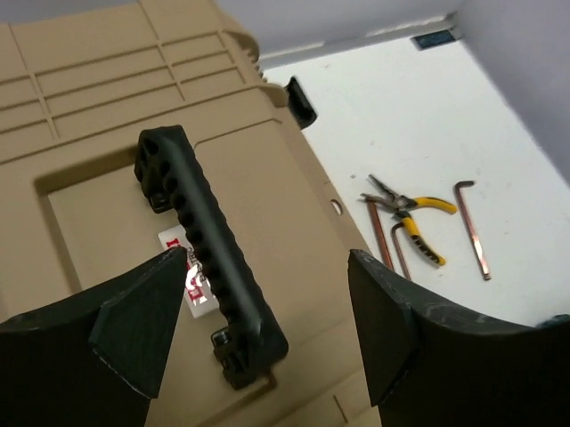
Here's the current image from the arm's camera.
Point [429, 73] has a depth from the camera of 0.642 m.
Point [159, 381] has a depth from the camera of 0.119 m.
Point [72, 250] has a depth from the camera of 0.211 m.
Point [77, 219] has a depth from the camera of 0.218 m.
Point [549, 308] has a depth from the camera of 0.522 m.
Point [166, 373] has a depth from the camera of 0.198 m.
